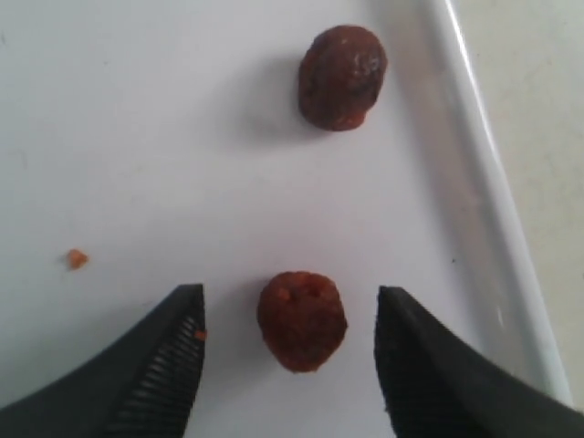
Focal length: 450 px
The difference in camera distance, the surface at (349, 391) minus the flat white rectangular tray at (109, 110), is 2 centimeters.
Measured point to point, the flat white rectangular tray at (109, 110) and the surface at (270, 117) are 4 centimeters apart.
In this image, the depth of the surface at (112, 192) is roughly 13 centimeters.
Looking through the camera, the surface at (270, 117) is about 13 centimeters away.
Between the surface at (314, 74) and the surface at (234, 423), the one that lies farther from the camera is the surface at (234, 423).
